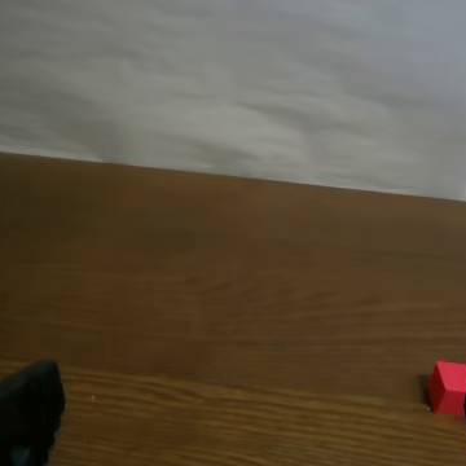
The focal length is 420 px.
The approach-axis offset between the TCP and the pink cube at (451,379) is 6.2 in.
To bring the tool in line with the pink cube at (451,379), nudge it right.
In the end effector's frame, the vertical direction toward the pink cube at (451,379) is down.
